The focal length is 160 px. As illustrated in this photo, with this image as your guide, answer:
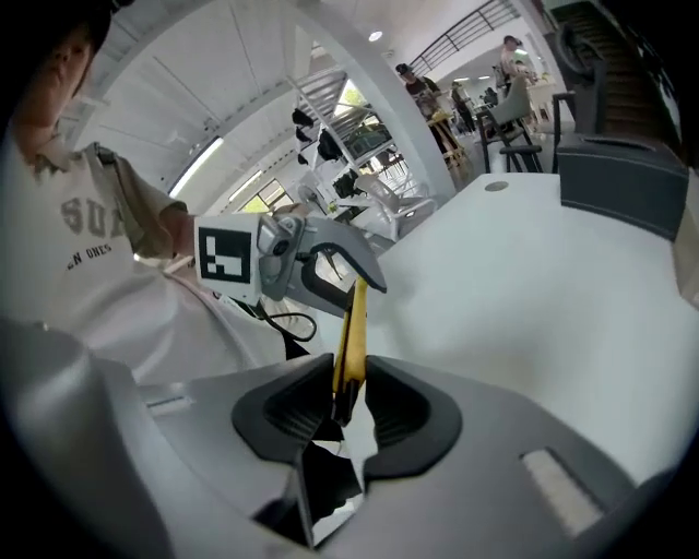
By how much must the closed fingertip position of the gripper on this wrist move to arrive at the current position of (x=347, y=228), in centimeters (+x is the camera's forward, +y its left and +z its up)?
(5.3, -0.1, 9.7)

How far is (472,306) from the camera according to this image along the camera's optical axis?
16.5 centimetres

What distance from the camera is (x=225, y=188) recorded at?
3175 millimetres

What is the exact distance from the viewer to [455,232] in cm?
27.3

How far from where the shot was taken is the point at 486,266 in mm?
187

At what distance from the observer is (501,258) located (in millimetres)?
179

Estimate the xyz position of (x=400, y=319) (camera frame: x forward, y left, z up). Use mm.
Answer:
(215, -63, -63)

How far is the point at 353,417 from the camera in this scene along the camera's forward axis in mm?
144

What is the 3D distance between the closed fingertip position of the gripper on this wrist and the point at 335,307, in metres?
0.08

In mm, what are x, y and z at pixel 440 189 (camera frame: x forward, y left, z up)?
(1268, -768, 745)

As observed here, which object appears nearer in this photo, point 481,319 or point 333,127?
point 481,319

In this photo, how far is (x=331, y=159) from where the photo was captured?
138.1 cm

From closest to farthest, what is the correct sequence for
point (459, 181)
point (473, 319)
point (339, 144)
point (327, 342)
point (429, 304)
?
point (473, 319) < point (429, 304) < point (327, 342) < point (339, 144) < point (459, 181)

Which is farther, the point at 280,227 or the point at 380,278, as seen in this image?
the point at 380,278

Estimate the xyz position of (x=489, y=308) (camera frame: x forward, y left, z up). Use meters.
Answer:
(0.150, -0.150, -0.039)

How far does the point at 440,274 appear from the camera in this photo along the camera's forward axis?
0.752 ft

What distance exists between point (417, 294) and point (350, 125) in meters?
1.98

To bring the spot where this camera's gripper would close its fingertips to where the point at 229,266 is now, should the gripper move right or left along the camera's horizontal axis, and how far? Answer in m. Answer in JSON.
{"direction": "left", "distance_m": 0.107}

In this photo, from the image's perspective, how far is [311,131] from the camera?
156.5 centimetres

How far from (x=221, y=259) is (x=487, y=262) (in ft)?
1.02

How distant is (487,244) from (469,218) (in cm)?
9.2

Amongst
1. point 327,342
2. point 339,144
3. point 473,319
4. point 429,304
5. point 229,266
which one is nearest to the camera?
point 229,266

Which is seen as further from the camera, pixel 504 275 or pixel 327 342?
pixel 327 342

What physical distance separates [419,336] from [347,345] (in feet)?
0.37

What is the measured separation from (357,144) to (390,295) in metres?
1.54

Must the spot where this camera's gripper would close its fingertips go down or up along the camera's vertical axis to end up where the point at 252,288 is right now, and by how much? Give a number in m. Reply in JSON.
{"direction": "up", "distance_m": 0.038}

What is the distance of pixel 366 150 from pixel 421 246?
1.42 m
